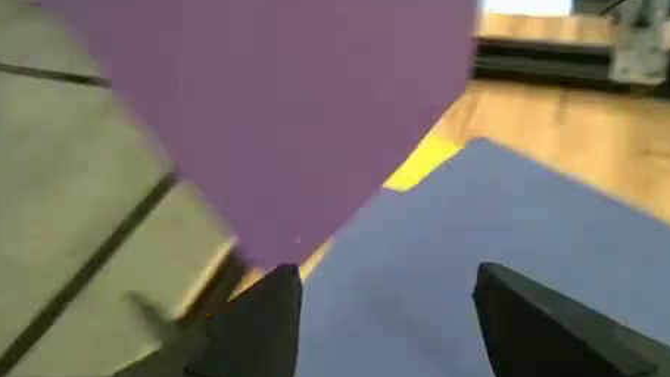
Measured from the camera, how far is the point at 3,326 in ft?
4.744

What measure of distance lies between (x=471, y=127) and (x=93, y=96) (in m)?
2.225

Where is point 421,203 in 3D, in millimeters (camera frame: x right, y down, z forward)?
(86, 15, 468)

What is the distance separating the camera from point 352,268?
428mm

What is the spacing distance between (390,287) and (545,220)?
0.512 ft

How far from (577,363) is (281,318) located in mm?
47

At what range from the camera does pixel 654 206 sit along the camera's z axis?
0.416 meters

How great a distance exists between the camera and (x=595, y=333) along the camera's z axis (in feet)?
0.226

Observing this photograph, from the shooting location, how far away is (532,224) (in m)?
0.427

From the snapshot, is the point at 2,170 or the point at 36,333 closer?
the point at 36,333

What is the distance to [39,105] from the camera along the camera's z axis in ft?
7.672

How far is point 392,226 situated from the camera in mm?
455

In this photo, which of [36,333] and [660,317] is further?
[36,333]

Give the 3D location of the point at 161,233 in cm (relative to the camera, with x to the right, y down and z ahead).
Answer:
(-57.6, 15.0, 159.8)

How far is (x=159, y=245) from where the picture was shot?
1561mm

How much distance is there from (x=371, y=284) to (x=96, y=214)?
5.174 feet

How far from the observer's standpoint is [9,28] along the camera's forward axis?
10.028 ft

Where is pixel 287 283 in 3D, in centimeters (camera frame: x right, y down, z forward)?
(-0.9, 1.8, 9.2)

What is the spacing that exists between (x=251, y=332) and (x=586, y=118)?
53.7 centimetres

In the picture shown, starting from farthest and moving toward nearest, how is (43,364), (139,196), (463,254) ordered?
(139,196), (43,364), (463,254)

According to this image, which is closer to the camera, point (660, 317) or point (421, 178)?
point (660, 317)

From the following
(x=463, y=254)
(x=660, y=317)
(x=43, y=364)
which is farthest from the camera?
(x=43, y=364)

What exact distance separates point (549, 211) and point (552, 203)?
0.035ft
